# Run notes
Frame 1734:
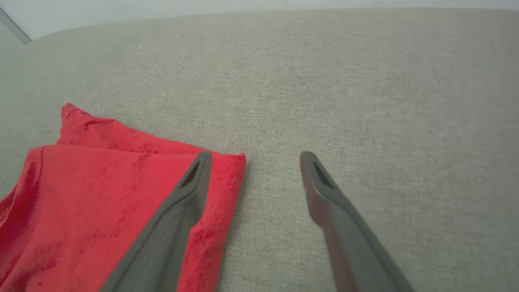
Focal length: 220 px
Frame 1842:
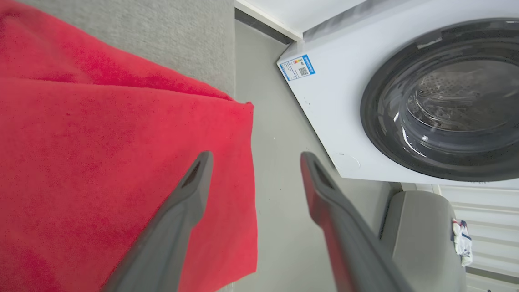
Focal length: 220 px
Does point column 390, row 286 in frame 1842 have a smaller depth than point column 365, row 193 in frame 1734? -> yes
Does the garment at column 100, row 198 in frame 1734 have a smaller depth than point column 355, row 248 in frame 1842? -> no
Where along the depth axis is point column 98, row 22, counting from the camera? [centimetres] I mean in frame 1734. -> 66 cm
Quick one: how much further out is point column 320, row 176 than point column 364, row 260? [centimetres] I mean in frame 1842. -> 3 cm
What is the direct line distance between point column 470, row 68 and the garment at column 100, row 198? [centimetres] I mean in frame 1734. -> 39 cm
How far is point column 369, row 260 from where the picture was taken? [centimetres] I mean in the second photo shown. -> 6 cm
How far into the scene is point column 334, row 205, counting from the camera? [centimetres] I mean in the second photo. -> 8 cm
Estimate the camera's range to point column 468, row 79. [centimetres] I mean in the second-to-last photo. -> 23 cm
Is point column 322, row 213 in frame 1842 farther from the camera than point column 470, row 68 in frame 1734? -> no
